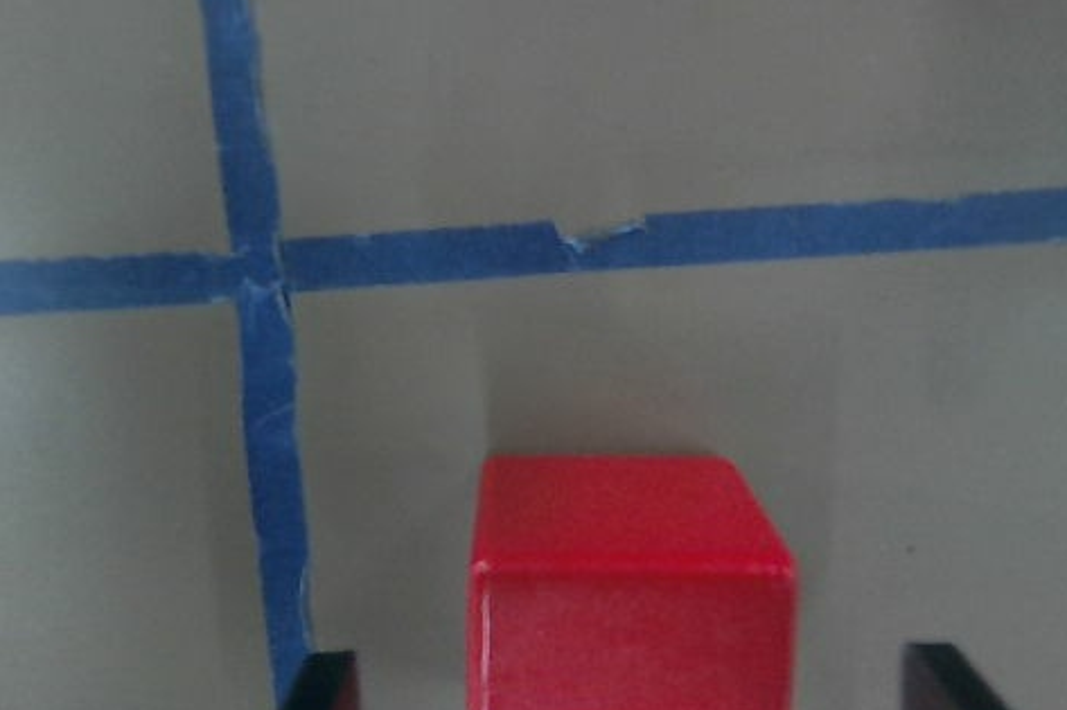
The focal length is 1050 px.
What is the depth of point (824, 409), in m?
0.20
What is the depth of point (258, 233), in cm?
18.9
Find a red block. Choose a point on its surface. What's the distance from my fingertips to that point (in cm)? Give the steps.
Where the fingertips would meet: at (624, 685), depth ≈ 16.0 cm
Red block: at (635, 578), depth ≈ 15.6 cm
Forward = object depth - fingertip depth = 15.6 - 16.0 = -0.4 cm
Right of the fingertips ≈ 0.1 cm
Down from the fingertips ≈ -1.8 cm
Distance = √(forward² + right² + down²) = √((-0.4)² + 0.1² + (-1.8)²) = 1.8 cm
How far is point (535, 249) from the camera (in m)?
0.19
